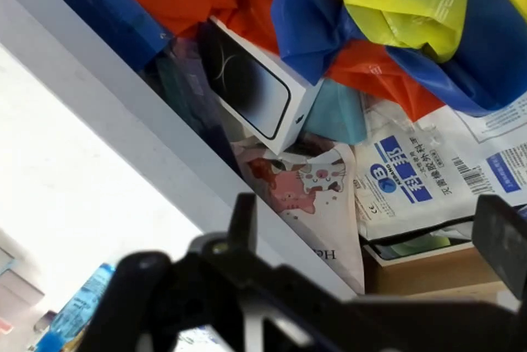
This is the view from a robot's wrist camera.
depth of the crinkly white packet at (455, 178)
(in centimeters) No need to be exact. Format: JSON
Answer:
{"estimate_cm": 39}
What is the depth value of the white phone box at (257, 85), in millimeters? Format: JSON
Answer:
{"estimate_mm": 390}
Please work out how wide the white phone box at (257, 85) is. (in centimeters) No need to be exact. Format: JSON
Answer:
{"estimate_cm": 13}
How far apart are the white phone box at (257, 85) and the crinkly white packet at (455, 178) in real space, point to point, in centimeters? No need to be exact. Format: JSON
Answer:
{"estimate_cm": 21}
